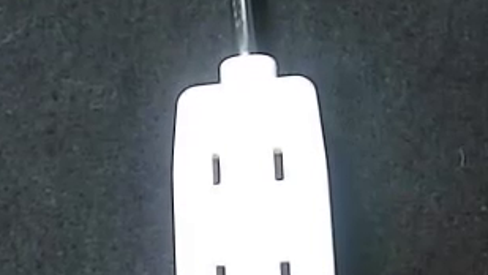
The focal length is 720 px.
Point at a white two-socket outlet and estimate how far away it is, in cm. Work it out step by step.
Position in the image: (250, 179)
Endpoints: (174, 197), (328, 191)
Size in the image = √((328 - 174)² + (197 - 191)²) = 154 px
Real size ≈ 2.9 cm
Depth = focal length · real size / size in the image = 720 · 2.9 / 154 = 13.6 cm
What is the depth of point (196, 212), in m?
0.13
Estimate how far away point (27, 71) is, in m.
0.16
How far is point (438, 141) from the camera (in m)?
0.15
